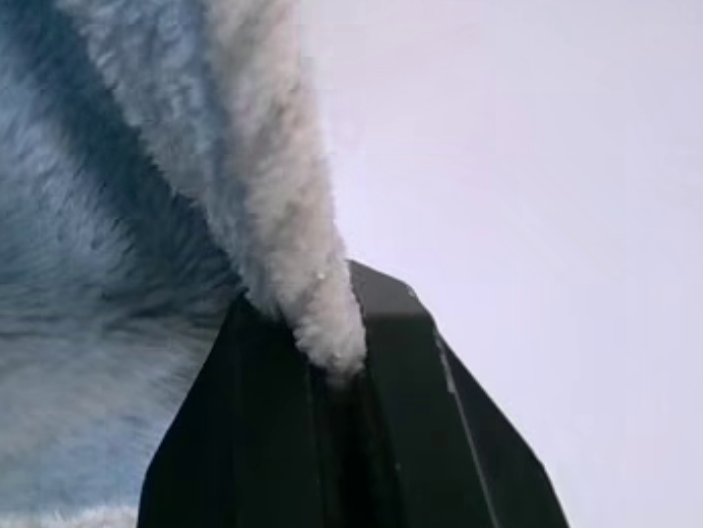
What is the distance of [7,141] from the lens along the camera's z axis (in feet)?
0.256

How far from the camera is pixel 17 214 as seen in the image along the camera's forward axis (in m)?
0.082

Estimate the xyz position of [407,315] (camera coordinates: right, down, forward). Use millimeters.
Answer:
(5, 4, 71)

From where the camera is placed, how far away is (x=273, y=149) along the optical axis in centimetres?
7.0

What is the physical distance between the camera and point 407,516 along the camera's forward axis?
0.064 metres

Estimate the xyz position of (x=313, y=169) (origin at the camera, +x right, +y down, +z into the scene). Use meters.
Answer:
(-0.003, -0.008, 0.072)

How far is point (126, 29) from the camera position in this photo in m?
0.072

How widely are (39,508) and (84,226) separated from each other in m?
0.037

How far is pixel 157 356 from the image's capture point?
0.091 m

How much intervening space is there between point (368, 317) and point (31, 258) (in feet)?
0.128

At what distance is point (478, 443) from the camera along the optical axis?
6.5 centimetres

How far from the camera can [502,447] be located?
6.9cm

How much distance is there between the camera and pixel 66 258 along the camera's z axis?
0.280 feet

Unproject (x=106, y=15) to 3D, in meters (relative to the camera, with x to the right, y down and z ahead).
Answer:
(-0.023, -0.023, 0.072)

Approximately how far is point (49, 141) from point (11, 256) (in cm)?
1.4
